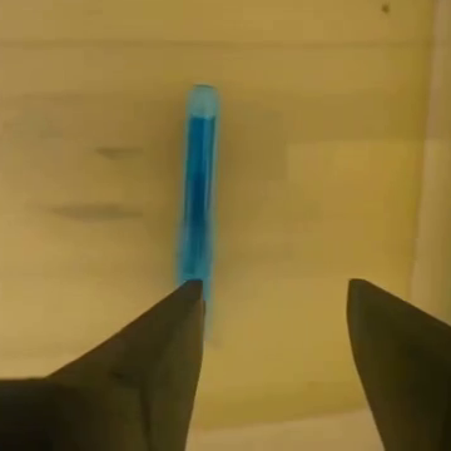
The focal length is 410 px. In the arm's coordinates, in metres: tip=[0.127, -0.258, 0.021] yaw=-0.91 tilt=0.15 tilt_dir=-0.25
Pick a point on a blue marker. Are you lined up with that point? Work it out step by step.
Blue marker: at (194, 264)
Going straight down, the gripper lands at: (255, 253)
Gap right in the image: about -0.021 m
Gap up in the image: about -0.003 m
Image right, in the arm's axes = (cos(yaw), sin(yaw)) = (cos(-0.91), sin(-0.91)) = (0.614, -0.790)
Image up, in the arm's axes = (-sin(yaw), cos(yaw)) = (0.790, 0.614)
Move = gap right * image right + gap up * image up = -0.021 * (0.614, -0.790) + (-0.003) * (0.790, 0.614) = (-0.015, 0.015) m
New position = tip + move = (0.127, -0.258) + (-0.015, 0.015) = (0.112, -0.243) m
Distance to move = sqrt((-0.015)^2 + 0.015^2) = 0.021 m
Lined up (within 0.02 m)? 0.021 >= 0.02, so no
